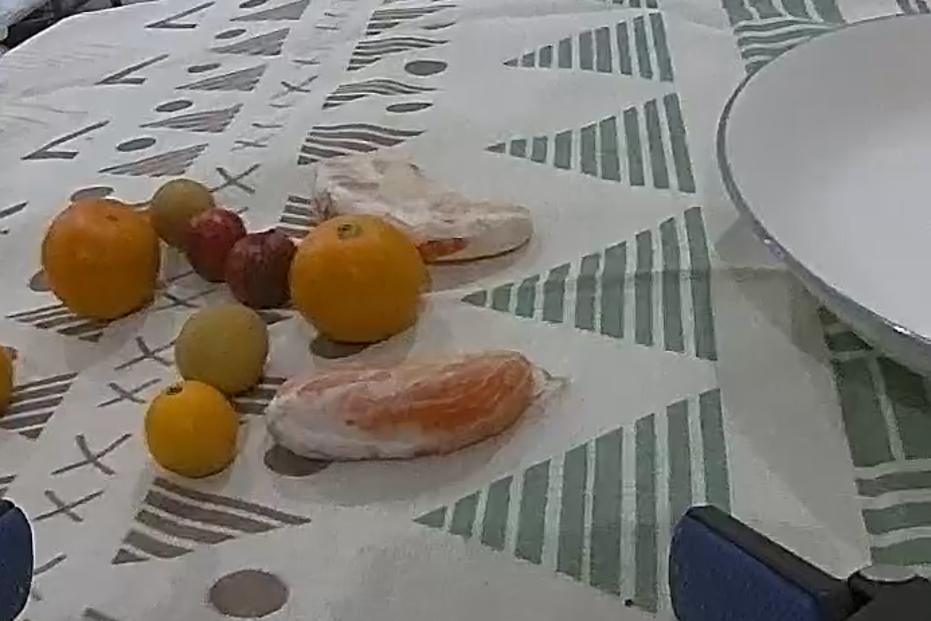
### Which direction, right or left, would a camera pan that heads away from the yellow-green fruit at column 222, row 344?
right

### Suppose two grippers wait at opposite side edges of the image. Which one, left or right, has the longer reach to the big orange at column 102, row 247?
right

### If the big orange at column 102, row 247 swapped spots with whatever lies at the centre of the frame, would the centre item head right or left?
left

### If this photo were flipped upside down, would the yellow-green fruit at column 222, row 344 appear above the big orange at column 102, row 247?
yes

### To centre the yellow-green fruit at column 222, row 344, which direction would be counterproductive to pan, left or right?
right

